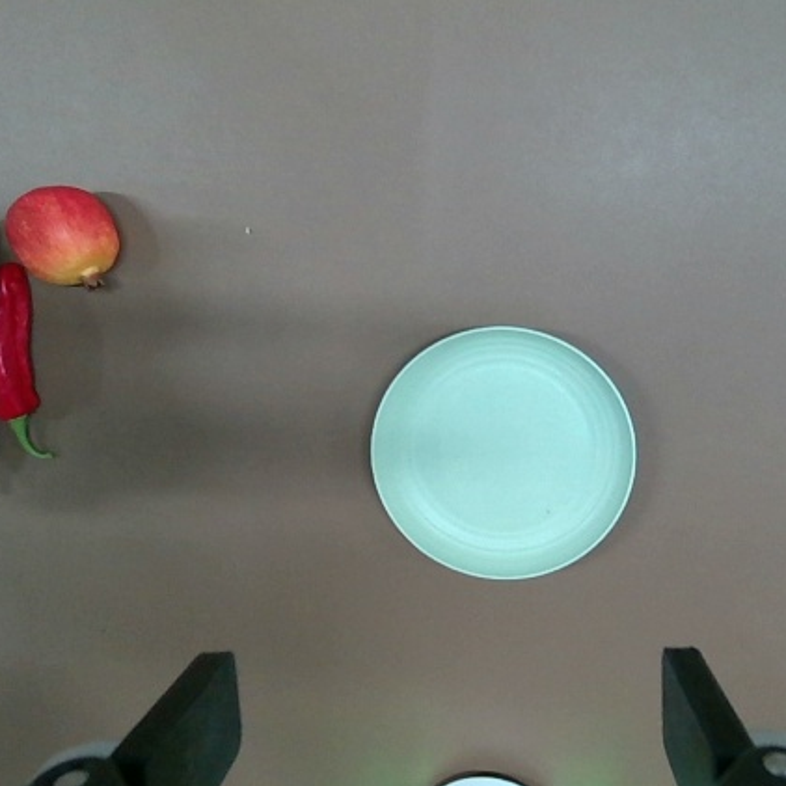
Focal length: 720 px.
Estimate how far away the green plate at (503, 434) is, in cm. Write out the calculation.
True span ~ 22.4 cm
Edges: (371, 452), (634, 452)
Apparent span = 634 - 371 = 263 px
Depth = focal length * true span / apparent span = 720 * 22.4 / 263 = 61.3 cm
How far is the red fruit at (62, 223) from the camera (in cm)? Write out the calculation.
True span ~ 7.6 cm
Edges: (62, 187), (62, 284)
Apparent span = 284 - 187 = 97 px
Depth = focal length * true span / apparent span = 720 * 7.6 / 97 = 56.4 cm
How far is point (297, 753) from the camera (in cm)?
72.8
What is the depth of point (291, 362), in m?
0.629
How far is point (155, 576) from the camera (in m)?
0.690
